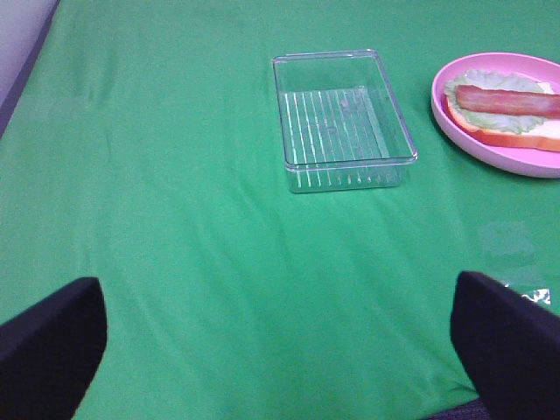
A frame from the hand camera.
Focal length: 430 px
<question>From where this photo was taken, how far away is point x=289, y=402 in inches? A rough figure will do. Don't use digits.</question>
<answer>Thirteen inches</answer>
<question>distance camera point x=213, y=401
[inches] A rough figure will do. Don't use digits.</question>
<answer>Thirteen inches</answer>
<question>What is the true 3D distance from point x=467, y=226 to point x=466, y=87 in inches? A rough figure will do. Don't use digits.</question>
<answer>Seven inches</answer>
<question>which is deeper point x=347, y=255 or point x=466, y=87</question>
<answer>Point x=466, y=87</answer>
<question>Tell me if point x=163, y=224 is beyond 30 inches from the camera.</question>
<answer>No</answer>
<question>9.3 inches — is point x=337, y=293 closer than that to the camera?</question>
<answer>No</answer>
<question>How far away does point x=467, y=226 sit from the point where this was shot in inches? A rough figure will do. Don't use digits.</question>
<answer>Seventeen inches</answer>
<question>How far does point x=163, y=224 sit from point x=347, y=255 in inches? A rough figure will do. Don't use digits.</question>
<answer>Seven inches</answer>
